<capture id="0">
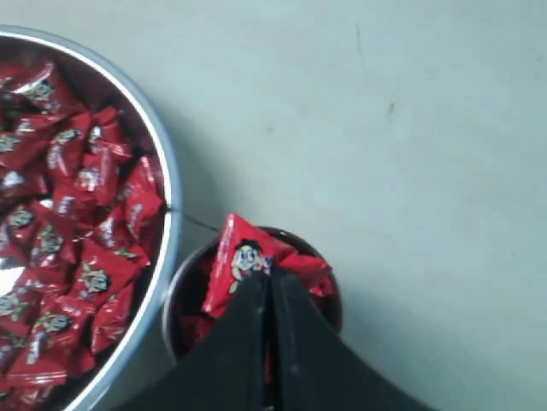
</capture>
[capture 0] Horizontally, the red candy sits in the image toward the left.
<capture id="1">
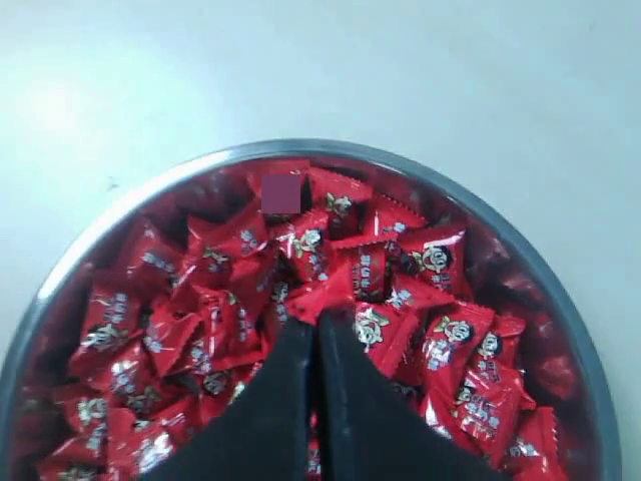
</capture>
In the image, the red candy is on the right.
